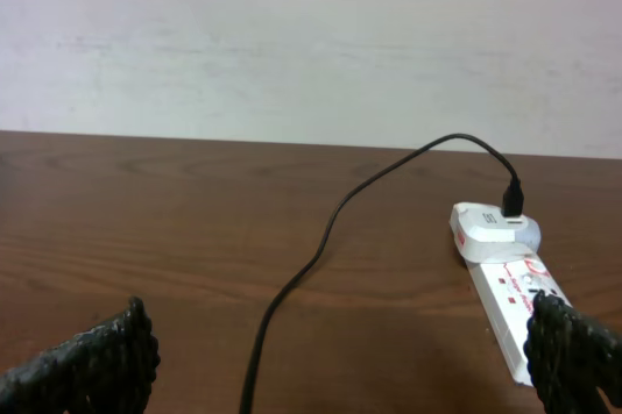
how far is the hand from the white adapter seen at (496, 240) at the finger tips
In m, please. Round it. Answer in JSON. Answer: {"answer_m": 0.27}
